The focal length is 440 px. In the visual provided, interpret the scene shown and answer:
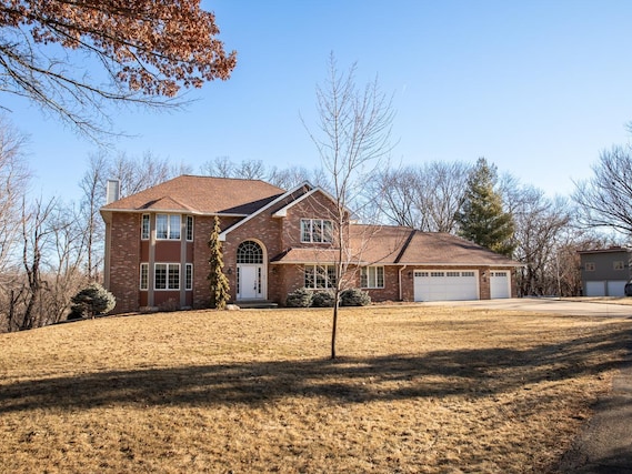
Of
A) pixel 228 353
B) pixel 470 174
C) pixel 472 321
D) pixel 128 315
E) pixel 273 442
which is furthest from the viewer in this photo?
pixel 470 174

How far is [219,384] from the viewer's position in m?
7.79

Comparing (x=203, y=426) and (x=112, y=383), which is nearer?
(x=203, y=426)

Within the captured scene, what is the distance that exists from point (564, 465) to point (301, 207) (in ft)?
72.4

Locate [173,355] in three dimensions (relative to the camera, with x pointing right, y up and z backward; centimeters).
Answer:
(-331, -277, -1030)

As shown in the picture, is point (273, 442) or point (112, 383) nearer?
point (273, 442)

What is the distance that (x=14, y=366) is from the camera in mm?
9276

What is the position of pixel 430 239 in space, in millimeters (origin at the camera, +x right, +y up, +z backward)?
(8285, -165, -31746)

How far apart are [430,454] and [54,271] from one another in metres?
40.6

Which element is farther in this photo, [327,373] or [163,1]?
[327,373]

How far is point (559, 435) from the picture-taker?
5.66 metres

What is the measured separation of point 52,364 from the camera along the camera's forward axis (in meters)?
9.34

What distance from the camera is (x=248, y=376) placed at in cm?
834

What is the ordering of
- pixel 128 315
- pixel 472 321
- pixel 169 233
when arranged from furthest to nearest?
pixel 169 233, pixel 128 315, pixel 472 321

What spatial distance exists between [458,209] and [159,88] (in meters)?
42.1

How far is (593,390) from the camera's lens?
7368 mm

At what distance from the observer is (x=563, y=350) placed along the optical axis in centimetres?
1075

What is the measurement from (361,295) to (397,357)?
47.4 ft

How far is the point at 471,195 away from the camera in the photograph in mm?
42605

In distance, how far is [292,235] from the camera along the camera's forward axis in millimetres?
26006

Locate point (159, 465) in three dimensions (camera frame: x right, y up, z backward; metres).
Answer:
(-1.74, -2.55, -4.92)

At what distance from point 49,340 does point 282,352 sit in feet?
24.2

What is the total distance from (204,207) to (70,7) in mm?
19434
